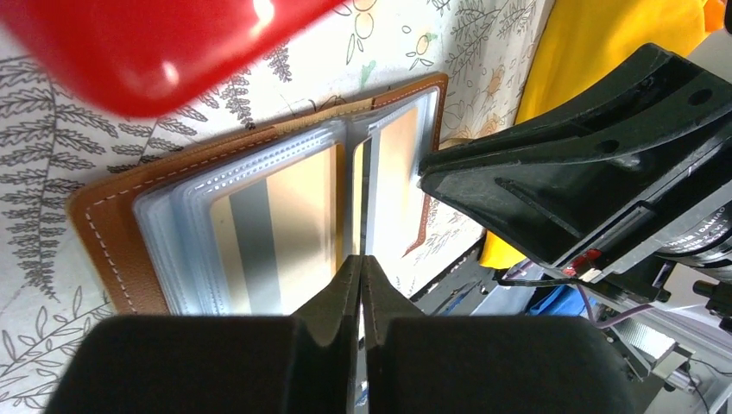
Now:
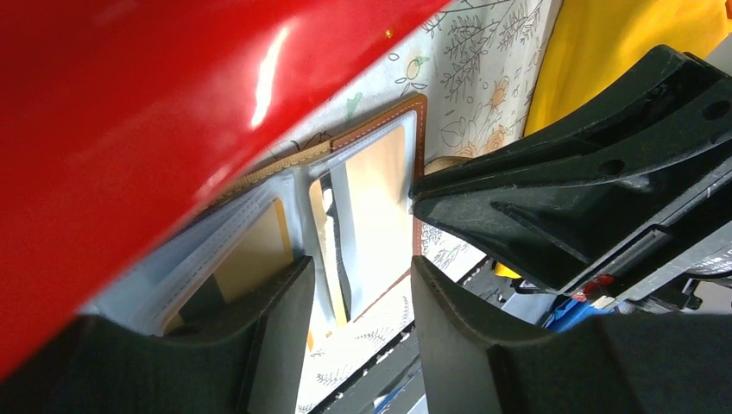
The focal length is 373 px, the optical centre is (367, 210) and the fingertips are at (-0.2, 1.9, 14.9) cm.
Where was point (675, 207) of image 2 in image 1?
[660, 184]
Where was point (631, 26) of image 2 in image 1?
[618, 25]
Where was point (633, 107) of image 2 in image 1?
[624, 96]
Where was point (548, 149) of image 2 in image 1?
[547, 132]
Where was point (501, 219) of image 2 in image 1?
[502, 195]
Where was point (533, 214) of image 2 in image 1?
[532, 191]
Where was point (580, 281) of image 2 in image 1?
[571, 255]
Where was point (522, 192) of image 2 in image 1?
[525, 169]
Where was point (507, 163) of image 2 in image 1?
[511, 143]
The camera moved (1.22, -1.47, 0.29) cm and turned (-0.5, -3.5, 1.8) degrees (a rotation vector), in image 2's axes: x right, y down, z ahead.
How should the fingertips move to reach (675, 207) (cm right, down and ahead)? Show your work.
In image 1: (660, 184)
Lens distortion: small
Without the rotation = (660, 184) rotated by (0.5, 3.5, -1.8) degrees = (698, 169)
Shift in y = 169 - 207 = -38 px
Pixels from centre = 169 - 210 = -41 px
Depth = (focal length × move down - pixels from centre × move ahead) / shift = (373 × (-1.47) - (-41) × 0.29) / (-38) = (-548.31 - (-11.89)) / (-38) = -536.42 / (-38) = 14.1 cm
Right of the camera ≈ 11.8 cm
Down from the camera ≈ -0.1 cm
Offset = (right, down, depth) - fingertips = (11.8, -0.1, 14.1) - (-0.2, 1.9, 14.9) = (12.0, -2.0, -0.8) cm
Is that point where the fingertips would close? no
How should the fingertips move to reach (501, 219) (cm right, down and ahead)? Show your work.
In image 1: (502, 195)
Lens distortion: small
Without the rotation = (502, 195) rotated by (0.5, 3.5, -1.8) degrees = (528, 187)
Shift in y = 187 - 219 = -32 px
Pixels from centre = 187 - 210 = -23 px
Depth = (focal length × move down - pixels from centre × move ahead) / shift = (373 × (-1.47) - (-23) × 0.29) / (-32) = (-548.31 - (-6.67)) / (-32) = -541.64 / (-32) = 16.9 cm
Right of the camera = (x - centre x) × depth / focal length = (501 - 367) × 16.9 / 373 = 6.1 cm
Down from the camera = (y - centre y) × depth / focal length = (219 - 210) × 16.9 / 373 = 0.4 cm
Offset = (right, down, depth) - fingertips = (6.1, 0.4, 16.9) - (-0.2, 1.9, 14.9) = (6.3, -1.5, 2.0) cm
Is that point where the fingertips would close? no
